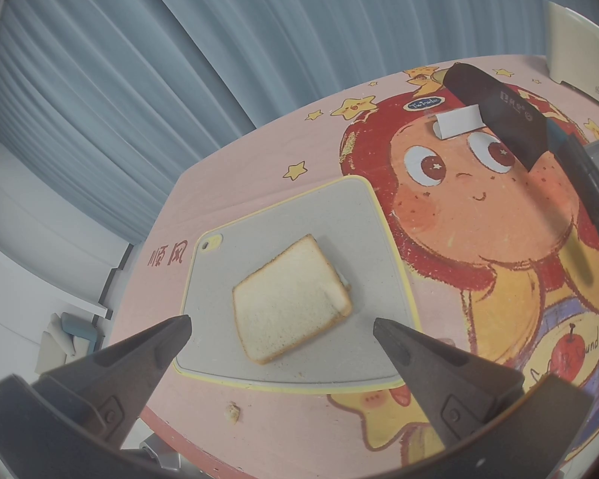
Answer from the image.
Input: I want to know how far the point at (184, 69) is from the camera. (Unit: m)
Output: 0.578 m
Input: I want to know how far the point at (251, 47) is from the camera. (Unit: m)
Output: 0.542 m
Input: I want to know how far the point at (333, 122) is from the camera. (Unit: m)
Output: 0.288 m
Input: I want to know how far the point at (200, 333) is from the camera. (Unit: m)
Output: 0.192 m
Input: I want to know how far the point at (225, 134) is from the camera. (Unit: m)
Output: 0.912 m
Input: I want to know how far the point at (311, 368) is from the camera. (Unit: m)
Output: 0.134 m
